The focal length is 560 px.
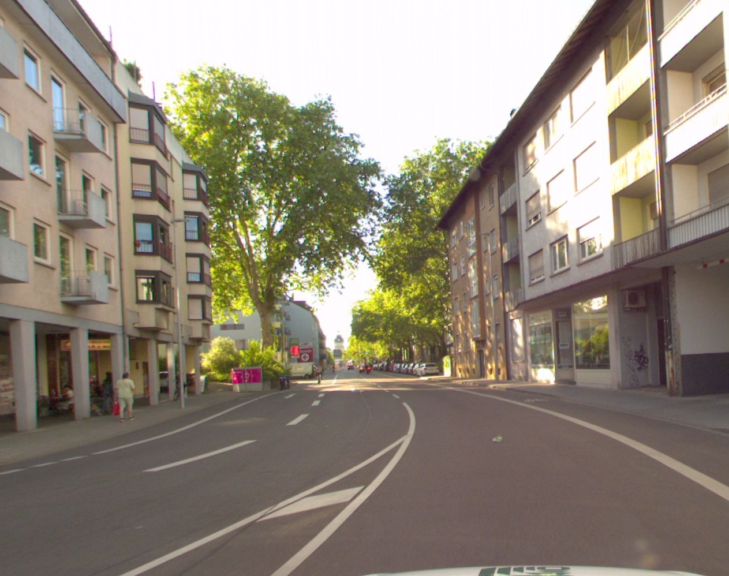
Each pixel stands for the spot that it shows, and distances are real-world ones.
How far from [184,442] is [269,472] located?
5.39 meters

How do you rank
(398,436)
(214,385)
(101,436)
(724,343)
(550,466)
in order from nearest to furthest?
(550,466), (398,436), (724,343), (101,436), (214,385)

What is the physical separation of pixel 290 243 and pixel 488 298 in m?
19.7

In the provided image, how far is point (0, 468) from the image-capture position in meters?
11.6

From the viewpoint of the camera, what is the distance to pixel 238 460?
9407mm

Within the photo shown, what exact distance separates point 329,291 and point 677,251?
54.8 meters

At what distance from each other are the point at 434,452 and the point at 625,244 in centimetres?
1230

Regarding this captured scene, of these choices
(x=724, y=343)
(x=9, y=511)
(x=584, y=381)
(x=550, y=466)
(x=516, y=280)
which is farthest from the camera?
(x=516, y=280)

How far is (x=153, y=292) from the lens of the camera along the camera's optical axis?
109 feet

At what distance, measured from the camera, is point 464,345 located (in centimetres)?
4280

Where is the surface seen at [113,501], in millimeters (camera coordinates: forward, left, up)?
(7053, 2687, -2406)

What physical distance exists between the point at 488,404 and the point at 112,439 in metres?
9.42

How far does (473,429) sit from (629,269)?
868 cm

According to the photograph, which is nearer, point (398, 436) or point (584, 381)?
point (398, 436)

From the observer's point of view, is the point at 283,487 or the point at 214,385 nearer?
the point at 283,487

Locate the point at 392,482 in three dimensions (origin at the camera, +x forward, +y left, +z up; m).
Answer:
(6.61, -0.35, -2.27)

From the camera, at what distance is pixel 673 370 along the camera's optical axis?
14404 mm

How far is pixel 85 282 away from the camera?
25.2 m

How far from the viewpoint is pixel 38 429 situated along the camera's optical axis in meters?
19.5

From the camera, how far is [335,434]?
451 inches

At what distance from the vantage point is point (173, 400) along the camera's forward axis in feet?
108

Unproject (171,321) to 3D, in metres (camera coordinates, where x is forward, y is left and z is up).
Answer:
(35.87, 10.29, -2.05)
